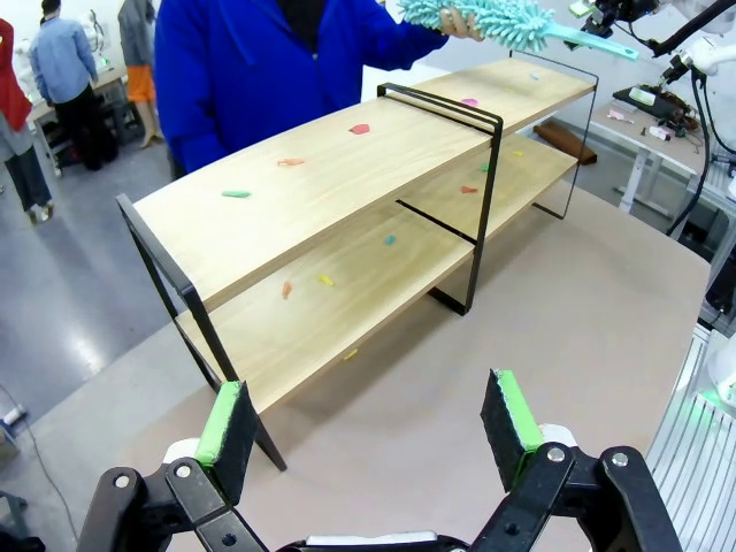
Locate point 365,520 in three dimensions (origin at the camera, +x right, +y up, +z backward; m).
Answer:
(-0.003, -0.309, -0.482)

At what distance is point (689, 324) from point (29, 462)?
7.012ft

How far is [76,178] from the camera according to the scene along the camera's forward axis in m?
2.837

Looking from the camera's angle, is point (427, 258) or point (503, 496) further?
point (427, 258)

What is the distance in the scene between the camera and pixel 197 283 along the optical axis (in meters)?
0.320

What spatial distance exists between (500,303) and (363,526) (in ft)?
1.489

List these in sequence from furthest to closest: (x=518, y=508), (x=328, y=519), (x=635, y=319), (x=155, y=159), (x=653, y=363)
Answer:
(x=155, y=159)
(x=635, y=319)
(x=653, y=363)
(x=328, y=519)
(x=518, y=508)

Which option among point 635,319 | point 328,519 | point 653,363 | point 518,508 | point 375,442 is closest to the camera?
point 518,508

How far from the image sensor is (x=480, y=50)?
2831 mm

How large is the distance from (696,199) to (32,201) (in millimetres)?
3851

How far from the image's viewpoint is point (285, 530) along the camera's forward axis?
0.472m

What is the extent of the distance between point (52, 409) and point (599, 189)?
10.706 feet

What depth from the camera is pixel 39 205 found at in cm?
229.8

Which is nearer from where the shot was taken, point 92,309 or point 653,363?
point 653,363

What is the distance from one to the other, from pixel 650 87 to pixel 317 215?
275.0 cm

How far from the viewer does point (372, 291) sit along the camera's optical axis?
0.552 meters

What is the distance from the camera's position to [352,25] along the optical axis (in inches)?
27.98

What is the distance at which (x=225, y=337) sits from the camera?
0.501 meters

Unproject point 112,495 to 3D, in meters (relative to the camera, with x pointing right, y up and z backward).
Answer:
(-0.061, -0.051, -0.077)

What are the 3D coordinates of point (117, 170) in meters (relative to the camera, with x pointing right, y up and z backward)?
(-1.999, 0.891, -2.846)

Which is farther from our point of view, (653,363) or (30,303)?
(30,303)

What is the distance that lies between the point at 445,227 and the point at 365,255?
0.141m

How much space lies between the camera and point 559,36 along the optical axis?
0.487m
